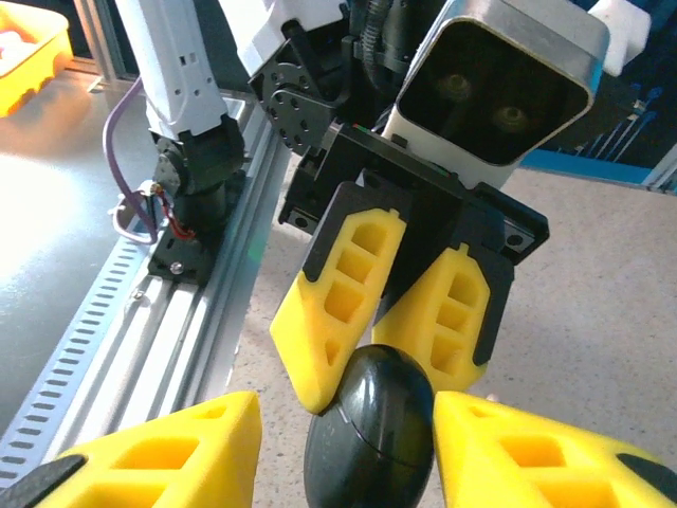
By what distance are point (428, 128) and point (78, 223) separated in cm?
51.3

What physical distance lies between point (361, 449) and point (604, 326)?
21.01 inches

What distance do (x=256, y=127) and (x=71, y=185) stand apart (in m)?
0.284

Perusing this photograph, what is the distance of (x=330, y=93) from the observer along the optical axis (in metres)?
0.238

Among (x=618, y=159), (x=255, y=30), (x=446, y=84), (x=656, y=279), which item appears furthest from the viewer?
(x=618, y=159)

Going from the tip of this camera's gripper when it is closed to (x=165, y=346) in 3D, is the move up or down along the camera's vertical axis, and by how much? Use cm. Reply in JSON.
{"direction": "down", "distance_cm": 5.5}

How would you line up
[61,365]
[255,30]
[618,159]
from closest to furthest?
[255,30] → [61,365] → [618,159]

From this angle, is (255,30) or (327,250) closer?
(327,250)

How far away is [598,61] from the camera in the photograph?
9.8 cm

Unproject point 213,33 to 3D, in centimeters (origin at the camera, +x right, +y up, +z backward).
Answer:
(-20.4, 36.2, -66.1)

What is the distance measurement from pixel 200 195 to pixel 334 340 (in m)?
0.379

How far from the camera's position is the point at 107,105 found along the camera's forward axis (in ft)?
2.169

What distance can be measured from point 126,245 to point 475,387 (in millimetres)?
431

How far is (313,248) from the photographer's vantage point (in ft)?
0.410

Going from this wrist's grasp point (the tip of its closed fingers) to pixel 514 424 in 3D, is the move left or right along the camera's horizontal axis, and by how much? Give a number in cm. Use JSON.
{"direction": "right", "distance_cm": 2.9}

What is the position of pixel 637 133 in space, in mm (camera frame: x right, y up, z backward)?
(534, 223, -736)

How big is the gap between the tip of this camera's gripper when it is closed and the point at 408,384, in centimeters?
1.7

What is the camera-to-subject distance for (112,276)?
46.2 centimetres

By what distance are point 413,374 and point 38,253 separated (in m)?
0.517

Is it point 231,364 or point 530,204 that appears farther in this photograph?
point 530,204

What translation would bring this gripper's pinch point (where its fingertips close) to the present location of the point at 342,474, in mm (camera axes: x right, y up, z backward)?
(-1, -16, -3)

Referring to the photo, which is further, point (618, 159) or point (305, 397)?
point (618, 159)

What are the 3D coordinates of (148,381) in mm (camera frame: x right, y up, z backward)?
(-184, -118, -395)

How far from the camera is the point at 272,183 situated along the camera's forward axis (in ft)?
1.973

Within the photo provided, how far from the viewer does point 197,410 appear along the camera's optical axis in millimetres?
80

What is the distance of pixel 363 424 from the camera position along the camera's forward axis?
3.77 inches

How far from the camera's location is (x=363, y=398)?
100mm
